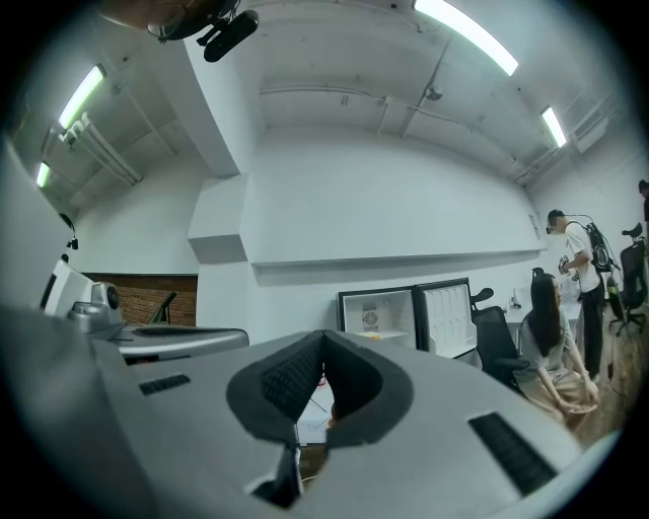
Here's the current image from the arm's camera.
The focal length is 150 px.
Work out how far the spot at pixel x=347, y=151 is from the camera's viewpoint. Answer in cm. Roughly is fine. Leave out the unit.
135

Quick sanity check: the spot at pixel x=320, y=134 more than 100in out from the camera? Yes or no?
No.

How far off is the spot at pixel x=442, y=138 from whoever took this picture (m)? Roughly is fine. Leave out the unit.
1.47

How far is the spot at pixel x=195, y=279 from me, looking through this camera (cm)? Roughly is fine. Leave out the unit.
104

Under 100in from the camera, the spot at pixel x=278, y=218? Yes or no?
Yes.

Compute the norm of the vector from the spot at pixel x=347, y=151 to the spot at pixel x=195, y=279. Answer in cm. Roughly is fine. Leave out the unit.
183

